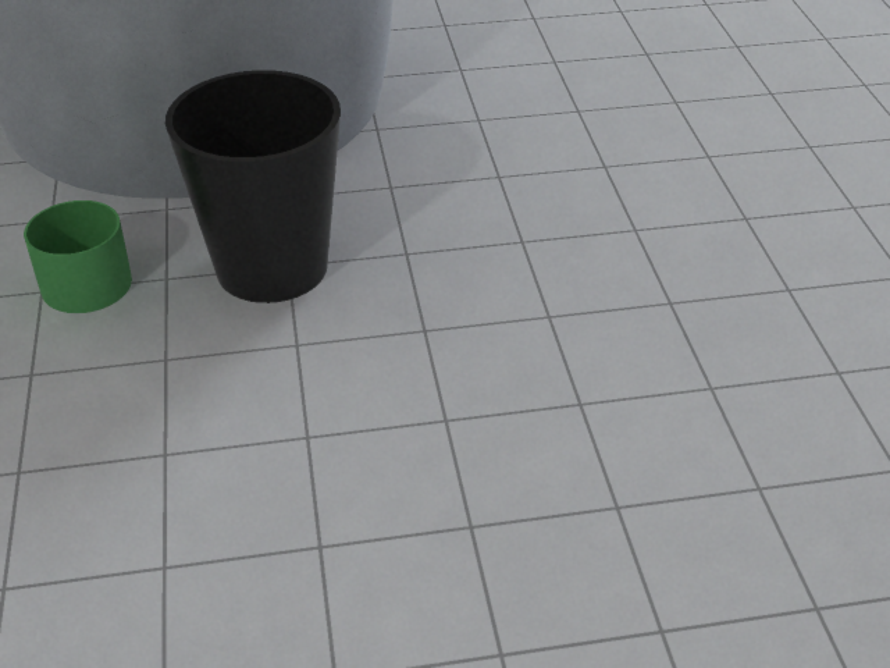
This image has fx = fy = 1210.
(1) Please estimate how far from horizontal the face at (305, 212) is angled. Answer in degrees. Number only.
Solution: 82
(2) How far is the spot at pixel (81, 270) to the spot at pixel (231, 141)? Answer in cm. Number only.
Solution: 8.9
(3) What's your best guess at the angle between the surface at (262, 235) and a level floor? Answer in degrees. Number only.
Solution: 82
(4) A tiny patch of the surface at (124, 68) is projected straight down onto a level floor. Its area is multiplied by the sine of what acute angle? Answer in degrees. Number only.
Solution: 2
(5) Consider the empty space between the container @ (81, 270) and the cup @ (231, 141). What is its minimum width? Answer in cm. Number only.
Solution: 3.4
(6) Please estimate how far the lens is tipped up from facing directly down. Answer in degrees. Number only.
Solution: 49
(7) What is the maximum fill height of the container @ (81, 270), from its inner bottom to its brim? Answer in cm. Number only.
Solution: 2.9
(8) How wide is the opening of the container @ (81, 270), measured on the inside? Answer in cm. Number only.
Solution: 3.9
